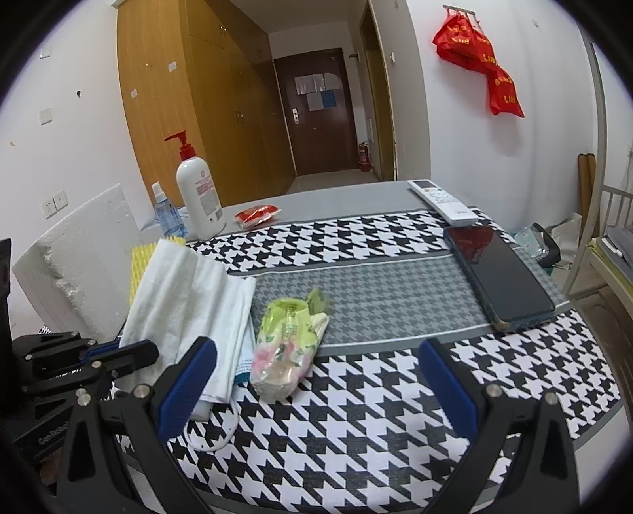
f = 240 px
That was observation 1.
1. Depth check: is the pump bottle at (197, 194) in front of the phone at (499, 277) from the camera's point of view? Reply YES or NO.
NO
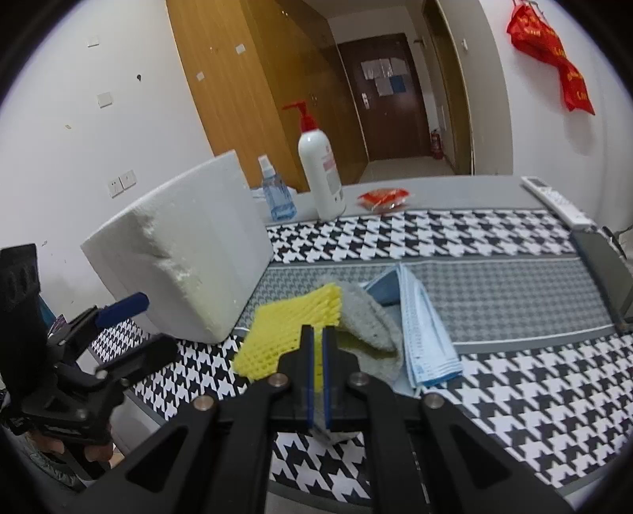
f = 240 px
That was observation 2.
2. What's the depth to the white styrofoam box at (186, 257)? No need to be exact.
19 cm
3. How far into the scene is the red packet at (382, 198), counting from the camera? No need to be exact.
35 cm
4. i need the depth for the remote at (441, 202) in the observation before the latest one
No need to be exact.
32 cm
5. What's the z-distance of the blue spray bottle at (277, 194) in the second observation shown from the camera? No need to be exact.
43 cm
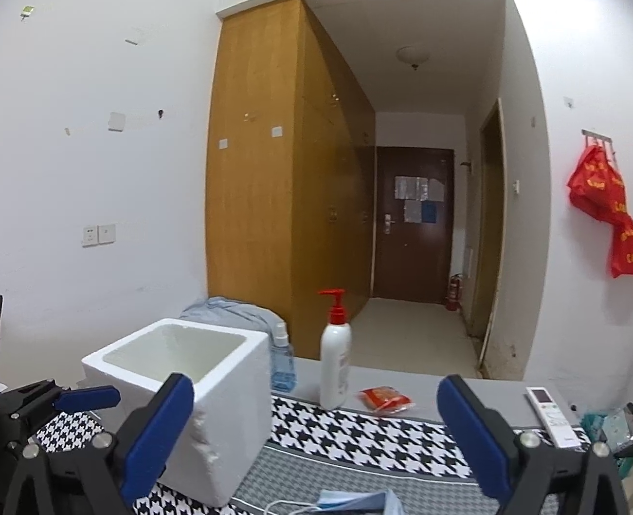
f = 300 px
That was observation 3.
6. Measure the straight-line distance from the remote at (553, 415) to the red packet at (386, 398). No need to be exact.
31 cm
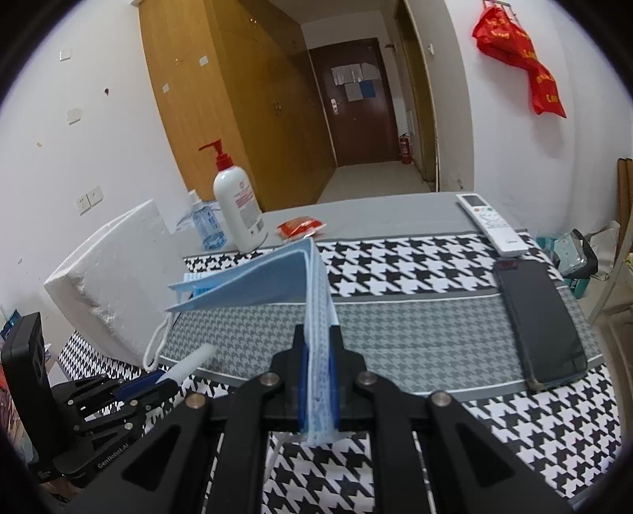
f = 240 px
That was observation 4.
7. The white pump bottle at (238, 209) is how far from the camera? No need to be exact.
37 cm
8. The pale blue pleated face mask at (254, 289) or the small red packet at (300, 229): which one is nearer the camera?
The pale blue pleated face mask
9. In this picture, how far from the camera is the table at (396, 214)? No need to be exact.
40 cm
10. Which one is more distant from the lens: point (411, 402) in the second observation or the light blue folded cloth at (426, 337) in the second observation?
The light blue folded cloth at (426, 337) in the second observation
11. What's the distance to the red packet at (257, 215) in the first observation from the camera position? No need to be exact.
38 cm
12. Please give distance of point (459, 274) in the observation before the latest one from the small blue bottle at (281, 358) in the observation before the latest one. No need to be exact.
357 cm
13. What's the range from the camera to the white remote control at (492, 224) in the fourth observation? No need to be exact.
28 cm
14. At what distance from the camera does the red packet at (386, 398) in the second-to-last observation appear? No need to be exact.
44 cm
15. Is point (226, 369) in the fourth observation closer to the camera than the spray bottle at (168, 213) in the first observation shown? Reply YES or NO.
YES
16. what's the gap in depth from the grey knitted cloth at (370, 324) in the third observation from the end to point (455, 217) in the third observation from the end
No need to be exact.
13 cm
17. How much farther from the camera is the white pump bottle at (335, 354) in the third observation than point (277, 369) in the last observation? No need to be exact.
34 cm
